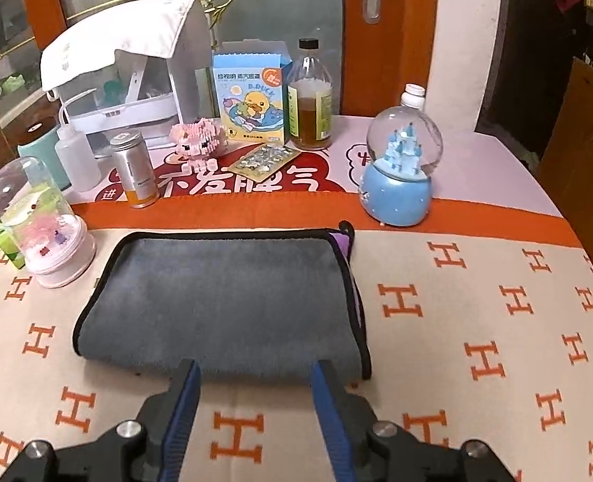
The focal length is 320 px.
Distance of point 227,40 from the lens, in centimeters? 59.9
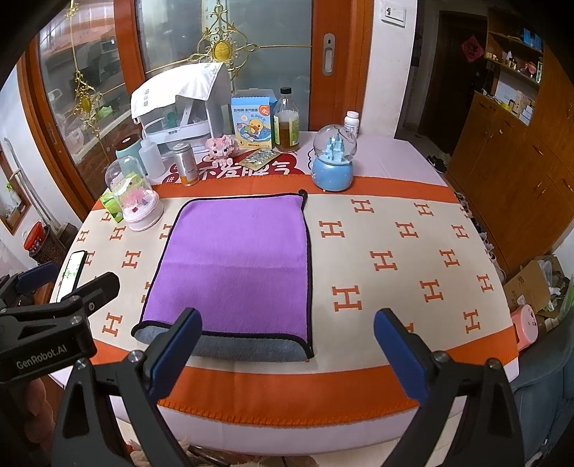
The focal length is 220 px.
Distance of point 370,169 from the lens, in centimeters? 56.8
